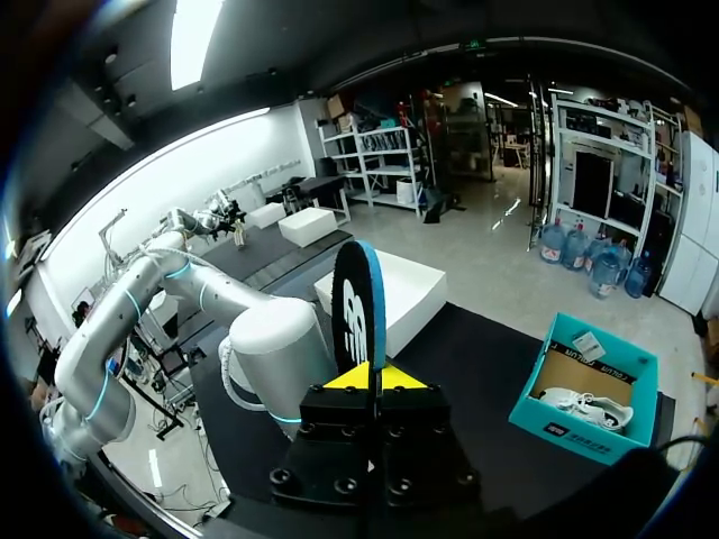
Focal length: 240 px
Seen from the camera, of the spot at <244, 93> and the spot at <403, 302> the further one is the spot at <244, 93>.
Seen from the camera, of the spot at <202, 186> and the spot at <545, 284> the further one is the spot at <202, 186>.
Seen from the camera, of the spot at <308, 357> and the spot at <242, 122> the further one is the spot at <242, 122>.
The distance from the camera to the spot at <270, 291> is 1.24 meters.
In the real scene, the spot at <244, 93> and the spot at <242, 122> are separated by 0.63 meters, point to point.
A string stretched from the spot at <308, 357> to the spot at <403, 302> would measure 0.50 meters.
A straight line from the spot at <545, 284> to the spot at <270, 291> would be 2.27 meters long.
